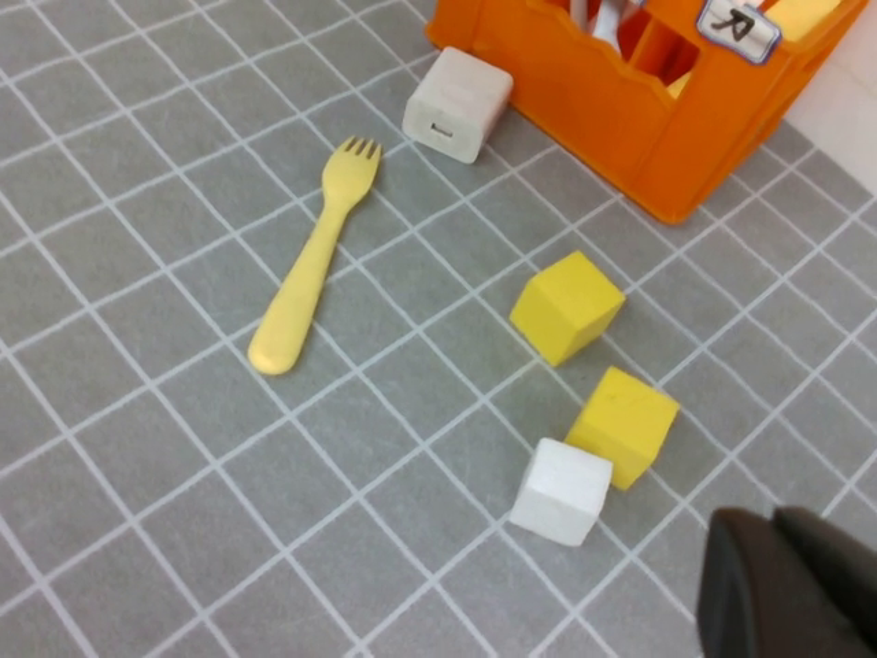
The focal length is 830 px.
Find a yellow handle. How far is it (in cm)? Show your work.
Location: (278, 342)
Edges: (284, 281), (319, 298)
Span in pixels = sqrt((319 - 284)**2 + (298 - 281)**2) = 39 px
Actual span ~ 1.9 cm
Depth = focal length * actual span / span in pixels = 830 * 1.9 / 39 = 40.4 cm
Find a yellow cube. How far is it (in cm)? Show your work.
Location: (567, 305)
Edges: (530, 342), (601, 271)
Span in pixels = sqrt((601 - 530)**2 + (342 - 271)**2) = 100 px
Actual span ~ 4.9 cm
Depth = focal length * actual span / span in pixels = 830 * 4.9 / 100 = 40.7 cm
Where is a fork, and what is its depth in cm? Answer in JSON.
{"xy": [351, 167], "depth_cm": 45.0}
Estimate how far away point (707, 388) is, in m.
0.43
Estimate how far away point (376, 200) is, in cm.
45.1
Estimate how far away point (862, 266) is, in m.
0.50
